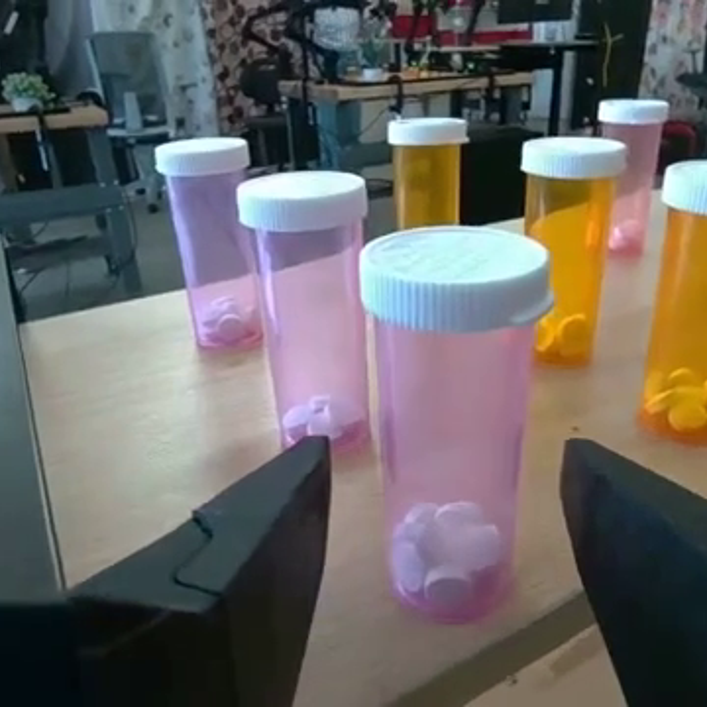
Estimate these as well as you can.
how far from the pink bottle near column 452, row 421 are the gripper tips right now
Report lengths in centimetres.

1.7

